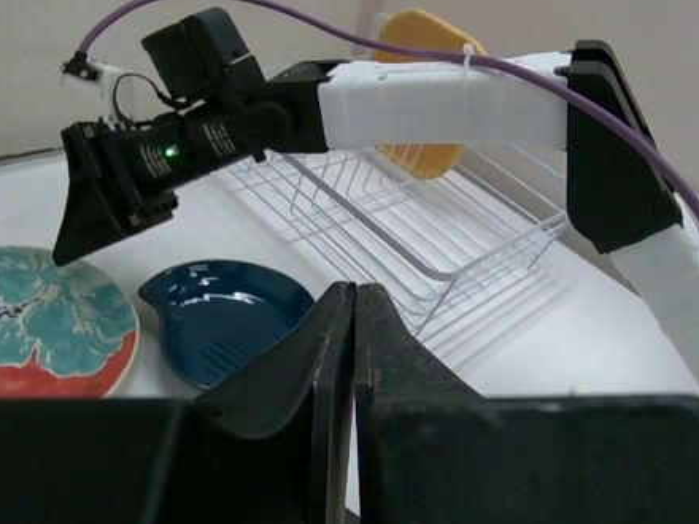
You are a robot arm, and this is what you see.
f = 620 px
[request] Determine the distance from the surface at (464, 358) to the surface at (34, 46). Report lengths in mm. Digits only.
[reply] 574
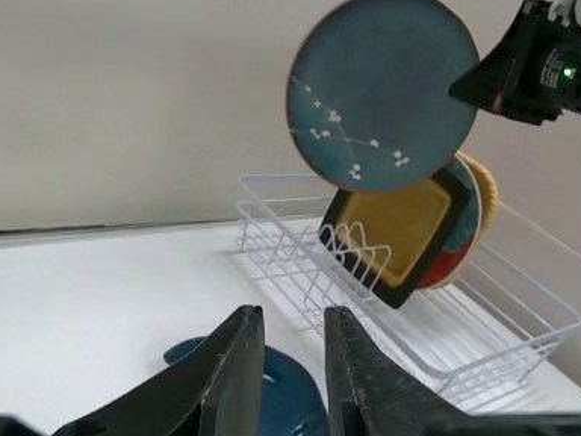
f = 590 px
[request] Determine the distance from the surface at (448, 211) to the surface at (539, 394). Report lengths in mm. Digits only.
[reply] 279
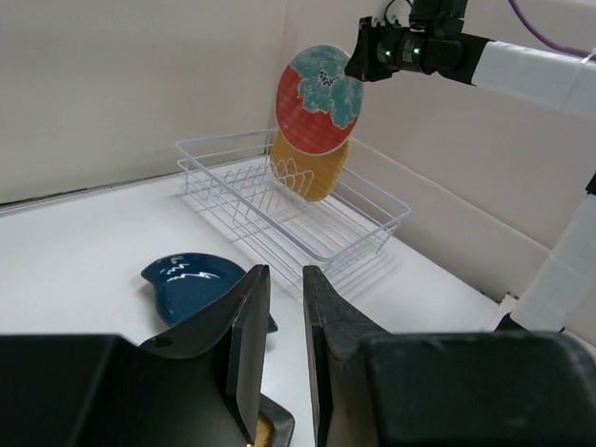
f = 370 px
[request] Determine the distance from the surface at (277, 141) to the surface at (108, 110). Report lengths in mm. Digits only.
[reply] 362
